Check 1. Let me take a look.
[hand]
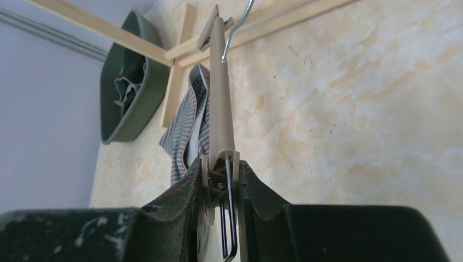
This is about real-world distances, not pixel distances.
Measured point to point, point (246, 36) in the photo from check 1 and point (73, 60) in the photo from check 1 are 76 centimeters apart.
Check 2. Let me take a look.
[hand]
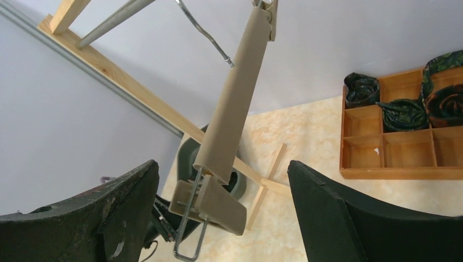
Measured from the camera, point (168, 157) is 111 centimeters away.
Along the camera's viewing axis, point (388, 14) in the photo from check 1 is 22 centimeters out.
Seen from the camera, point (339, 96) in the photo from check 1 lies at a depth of 24 centimeters.
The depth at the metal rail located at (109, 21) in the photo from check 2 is 23 centimeters.
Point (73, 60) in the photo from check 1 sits 83 centimeters from the camera.
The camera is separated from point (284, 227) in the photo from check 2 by 60 centimeters.
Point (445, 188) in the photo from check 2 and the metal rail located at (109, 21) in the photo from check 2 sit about 61 centimeters from each other.
